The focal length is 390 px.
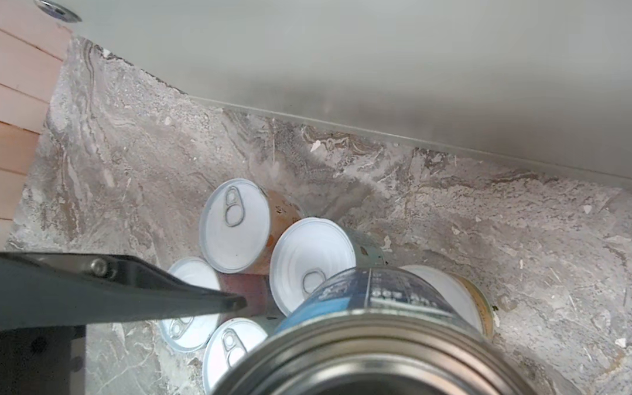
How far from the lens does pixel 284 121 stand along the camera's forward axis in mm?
415

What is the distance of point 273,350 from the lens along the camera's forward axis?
76mm

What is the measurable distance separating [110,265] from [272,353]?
11.4 cm

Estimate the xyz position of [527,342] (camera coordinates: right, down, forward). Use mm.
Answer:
(153, 99, 262)

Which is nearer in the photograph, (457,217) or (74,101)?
(457,217)

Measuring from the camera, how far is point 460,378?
6.9 centimetres

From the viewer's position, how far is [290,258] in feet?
1.01

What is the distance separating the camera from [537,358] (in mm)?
257

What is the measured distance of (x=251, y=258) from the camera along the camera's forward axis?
326 millimetres

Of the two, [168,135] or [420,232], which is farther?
[168,135]

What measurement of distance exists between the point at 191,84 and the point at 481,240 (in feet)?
1.00

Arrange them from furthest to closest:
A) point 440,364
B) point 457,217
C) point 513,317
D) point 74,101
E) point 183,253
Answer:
point 74,101 > point 183,253 > point 457,217 > point 513,317 > point 440,364

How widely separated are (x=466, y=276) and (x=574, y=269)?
7.6cm

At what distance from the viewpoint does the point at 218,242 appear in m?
0.35

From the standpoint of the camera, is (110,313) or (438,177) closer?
(110,313)

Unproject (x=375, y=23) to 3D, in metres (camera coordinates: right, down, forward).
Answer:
(0.026, -0.069, 0.169)

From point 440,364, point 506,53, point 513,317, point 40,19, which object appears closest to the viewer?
point 440,364

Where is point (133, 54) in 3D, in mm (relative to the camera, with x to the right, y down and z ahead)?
(-156, -116, 372)

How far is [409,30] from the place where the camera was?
164mm

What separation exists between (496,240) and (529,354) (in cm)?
8.0

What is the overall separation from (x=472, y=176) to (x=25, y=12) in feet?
2.36

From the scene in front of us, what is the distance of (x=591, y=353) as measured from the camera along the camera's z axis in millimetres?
241

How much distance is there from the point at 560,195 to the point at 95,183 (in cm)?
54.6
